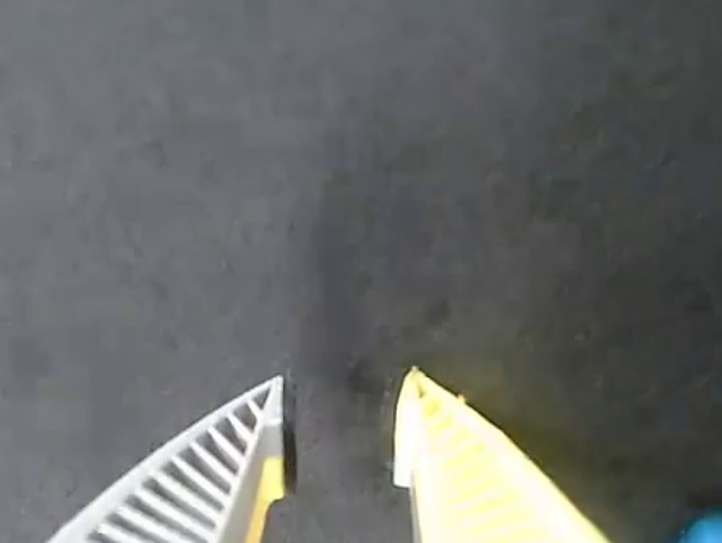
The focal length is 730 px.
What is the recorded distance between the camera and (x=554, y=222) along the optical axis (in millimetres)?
119

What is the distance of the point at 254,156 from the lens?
0.133m

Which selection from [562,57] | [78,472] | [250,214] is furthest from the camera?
[78,472]

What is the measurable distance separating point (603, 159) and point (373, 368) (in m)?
0.052

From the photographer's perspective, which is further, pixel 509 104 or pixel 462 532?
pixel 509 104

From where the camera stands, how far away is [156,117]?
137 millimetres

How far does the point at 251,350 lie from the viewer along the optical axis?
0.140 meters

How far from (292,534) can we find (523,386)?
0.056m

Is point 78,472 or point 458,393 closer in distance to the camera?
point 458,393

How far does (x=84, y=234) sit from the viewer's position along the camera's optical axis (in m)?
0.147

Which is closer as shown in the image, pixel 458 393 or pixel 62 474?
pixel 458 393

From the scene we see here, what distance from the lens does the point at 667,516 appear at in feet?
0.396

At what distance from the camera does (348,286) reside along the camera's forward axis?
0.131 metres

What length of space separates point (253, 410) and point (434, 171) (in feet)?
0.161

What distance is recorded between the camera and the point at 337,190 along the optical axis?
0.423ft

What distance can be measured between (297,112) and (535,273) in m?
0.049

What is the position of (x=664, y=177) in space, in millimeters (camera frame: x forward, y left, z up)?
(113, -45, 14)

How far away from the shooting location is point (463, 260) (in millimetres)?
124

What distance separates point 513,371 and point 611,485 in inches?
0.95

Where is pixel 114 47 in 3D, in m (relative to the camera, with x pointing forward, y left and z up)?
(0.138, 0.046, 0.042)

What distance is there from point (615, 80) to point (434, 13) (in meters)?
0.029

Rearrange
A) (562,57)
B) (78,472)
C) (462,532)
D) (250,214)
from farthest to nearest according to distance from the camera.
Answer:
(78,472), (250,214), (562,57), (462,532)

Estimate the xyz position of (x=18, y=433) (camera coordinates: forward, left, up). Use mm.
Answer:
(162, 77, -36)
